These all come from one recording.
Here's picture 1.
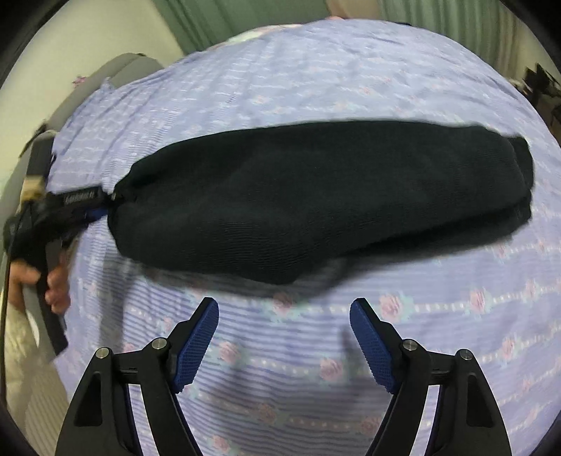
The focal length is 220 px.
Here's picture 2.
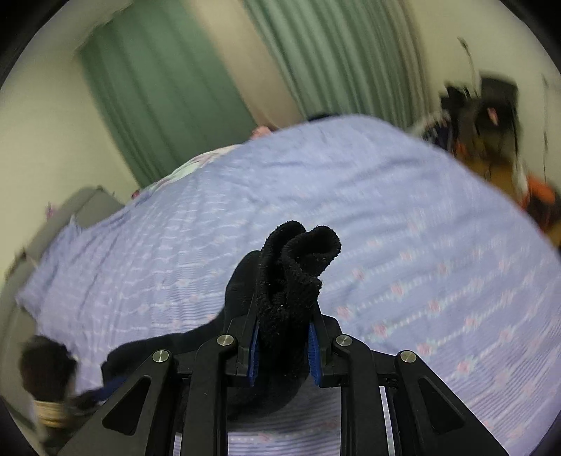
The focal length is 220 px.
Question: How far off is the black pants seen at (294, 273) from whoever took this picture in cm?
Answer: 8.3

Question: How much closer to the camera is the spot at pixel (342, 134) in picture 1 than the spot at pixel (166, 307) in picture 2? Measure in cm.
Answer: 22.8

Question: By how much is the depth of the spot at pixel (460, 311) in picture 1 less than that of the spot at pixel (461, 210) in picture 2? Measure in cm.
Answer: 21.0

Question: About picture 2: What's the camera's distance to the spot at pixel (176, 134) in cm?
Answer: 171.9

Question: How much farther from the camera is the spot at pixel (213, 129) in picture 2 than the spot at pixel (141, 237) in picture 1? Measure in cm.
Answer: 159.8

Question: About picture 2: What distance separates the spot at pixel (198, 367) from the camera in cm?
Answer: 6.0

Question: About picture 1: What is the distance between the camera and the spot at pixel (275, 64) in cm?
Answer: 35.7

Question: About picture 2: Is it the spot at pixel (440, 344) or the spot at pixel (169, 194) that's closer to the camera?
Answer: spot at pixel (440, 344)

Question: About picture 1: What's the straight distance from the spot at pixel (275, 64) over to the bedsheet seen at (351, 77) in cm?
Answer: 19.9

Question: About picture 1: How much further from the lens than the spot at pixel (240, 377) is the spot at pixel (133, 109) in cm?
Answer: 43.1

